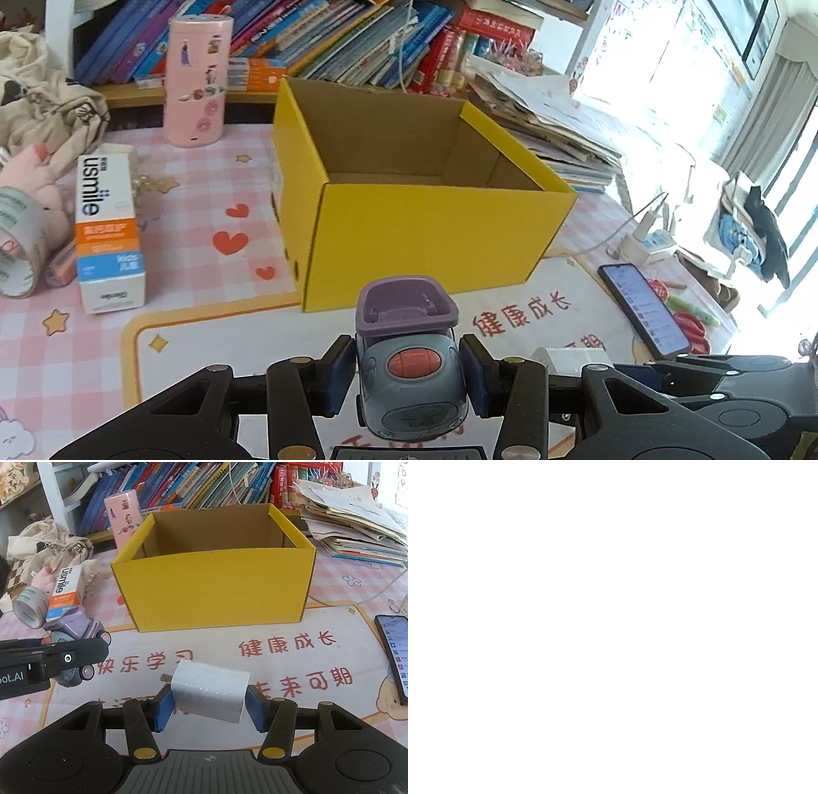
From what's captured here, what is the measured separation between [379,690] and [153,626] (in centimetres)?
32.6

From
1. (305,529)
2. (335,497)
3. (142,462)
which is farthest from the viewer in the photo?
(305,529)

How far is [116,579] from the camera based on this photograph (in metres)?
0.25

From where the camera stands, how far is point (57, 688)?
26.2 centimetres

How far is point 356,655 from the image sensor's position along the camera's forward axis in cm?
24.8

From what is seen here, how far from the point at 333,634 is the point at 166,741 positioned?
0.26 meters

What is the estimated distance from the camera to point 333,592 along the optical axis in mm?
344

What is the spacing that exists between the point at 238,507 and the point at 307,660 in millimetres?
313

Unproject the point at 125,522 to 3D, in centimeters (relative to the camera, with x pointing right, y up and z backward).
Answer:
(-18.9, 25.5, -46.2)

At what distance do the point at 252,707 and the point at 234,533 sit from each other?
1.295 ft

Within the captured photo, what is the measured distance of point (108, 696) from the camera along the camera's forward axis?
0.817ft

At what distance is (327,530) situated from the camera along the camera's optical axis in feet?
1.30

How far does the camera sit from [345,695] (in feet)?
0.70

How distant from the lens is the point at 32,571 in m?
0.39

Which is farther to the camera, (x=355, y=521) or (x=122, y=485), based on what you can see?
(x=122, y=485)

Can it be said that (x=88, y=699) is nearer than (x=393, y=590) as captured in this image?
Yes

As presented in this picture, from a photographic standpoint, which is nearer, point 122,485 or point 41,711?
point 41,711

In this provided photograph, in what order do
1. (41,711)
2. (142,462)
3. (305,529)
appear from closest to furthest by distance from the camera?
(41,711)
(142,462)
(305,529)

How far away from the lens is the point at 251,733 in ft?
0.67

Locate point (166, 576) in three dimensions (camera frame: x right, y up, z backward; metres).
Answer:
(-0.045, 0.061, -0.254)

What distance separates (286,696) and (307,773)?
198mm

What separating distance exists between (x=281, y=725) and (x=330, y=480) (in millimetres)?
738

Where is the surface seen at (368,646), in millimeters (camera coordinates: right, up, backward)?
(241, -24, -255)
